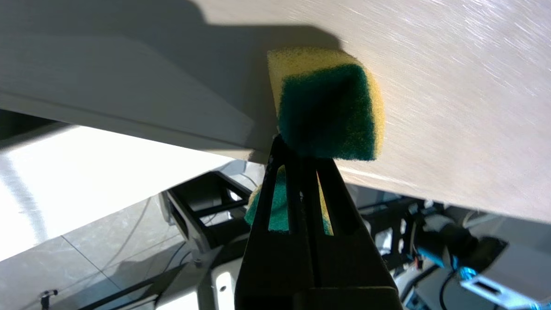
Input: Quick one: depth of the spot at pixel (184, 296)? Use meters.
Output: 0.379 m
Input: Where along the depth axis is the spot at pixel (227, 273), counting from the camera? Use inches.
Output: 16.1 in
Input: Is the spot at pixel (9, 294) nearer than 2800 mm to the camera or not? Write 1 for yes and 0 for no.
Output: 1
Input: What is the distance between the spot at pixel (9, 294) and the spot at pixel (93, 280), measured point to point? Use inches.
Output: 13.4 in
